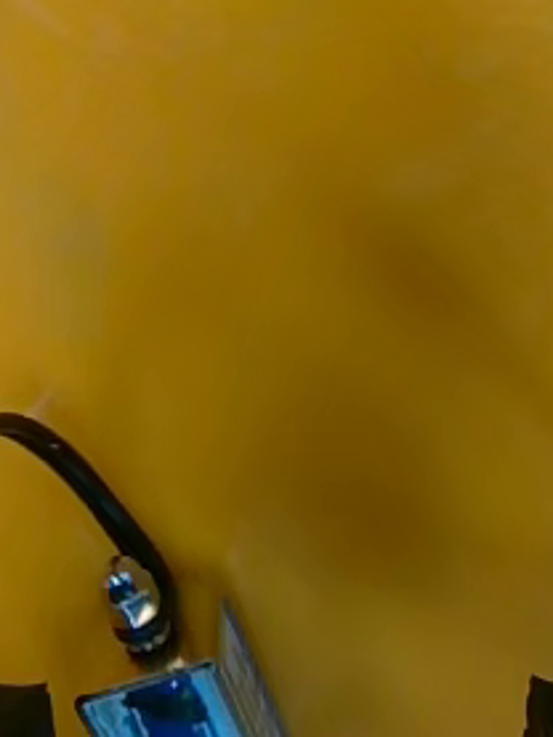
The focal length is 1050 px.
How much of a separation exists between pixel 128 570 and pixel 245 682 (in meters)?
0.018

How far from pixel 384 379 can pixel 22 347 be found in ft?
0.124

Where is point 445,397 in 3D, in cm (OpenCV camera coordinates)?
(1.8, 0.3, 11.1)

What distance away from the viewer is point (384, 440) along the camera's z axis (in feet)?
0.373

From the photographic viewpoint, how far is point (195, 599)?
12.3 cm

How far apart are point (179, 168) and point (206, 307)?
0.048ft

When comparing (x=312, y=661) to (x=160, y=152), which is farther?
(x=312, y=661)

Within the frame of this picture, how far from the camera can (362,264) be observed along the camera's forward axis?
10.5 centimetres

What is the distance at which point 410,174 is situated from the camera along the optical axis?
101 millimetres

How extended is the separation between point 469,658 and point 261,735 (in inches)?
1.00

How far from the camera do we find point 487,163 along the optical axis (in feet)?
0.329

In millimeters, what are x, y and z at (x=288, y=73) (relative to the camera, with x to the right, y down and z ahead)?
(1, -28, 97)

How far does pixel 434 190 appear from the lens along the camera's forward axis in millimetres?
102

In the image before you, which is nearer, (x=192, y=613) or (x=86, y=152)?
(x=86, y=152)

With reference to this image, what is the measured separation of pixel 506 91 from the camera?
0.319 ft

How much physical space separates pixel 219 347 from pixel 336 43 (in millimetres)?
33

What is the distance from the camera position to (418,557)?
120 mm

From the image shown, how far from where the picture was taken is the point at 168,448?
0.377 ft

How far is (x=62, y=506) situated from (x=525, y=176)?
6.1cm

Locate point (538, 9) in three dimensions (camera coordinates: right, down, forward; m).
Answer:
(0.024, -0.033, 0.094)

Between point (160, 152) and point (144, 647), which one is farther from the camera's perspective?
point (144, 647)
